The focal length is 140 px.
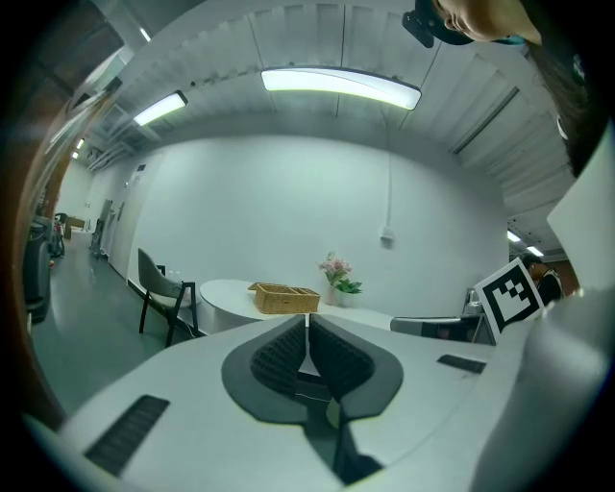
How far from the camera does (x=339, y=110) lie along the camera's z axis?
4.356 ft

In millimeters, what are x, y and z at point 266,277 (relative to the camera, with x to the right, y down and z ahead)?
(-326, 265, 1154)

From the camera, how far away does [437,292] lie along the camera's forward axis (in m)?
1.02

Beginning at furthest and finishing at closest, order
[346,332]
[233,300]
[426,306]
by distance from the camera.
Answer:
[426,306]
[233,300]
[346,332]

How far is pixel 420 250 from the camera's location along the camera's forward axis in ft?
3.57

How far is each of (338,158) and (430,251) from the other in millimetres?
1222

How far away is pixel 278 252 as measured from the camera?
117.5 cm

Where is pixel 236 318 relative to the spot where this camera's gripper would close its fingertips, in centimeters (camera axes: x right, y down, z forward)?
(-29.8, 25.4, 42.6)

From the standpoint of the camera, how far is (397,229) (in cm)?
113.0

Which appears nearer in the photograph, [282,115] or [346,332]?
[346,332]

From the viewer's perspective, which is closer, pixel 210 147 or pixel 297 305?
pixel 297 305

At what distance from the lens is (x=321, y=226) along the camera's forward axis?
46.38 inches

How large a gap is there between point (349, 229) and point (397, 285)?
623 millimetres

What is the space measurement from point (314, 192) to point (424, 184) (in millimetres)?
1124

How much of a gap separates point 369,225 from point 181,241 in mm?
1892

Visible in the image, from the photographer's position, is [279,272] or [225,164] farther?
[225,164]

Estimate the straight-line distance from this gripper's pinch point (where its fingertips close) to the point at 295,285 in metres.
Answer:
1.06

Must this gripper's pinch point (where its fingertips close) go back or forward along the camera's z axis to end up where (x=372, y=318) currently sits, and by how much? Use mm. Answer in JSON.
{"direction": "forward", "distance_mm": 688}

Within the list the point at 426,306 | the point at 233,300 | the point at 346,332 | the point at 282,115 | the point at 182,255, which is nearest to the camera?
the point at 346,332

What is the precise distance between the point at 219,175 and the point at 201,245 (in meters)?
0.78

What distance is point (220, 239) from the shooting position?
124.2 centimetres

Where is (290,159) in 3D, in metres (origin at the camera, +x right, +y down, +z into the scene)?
(-0.155, -0.843, 1.302)

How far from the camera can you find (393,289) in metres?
1.06

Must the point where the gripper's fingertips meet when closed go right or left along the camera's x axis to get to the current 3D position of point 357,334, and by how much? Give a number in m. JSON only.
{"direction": "right", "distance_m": 0.021}

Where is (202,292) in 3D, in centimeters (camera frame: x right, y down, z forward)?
(-47.6, 21.9, 56.6)

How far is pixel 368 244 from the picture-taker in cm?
113.2

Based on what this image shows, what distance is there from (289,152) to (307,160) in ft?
0.71
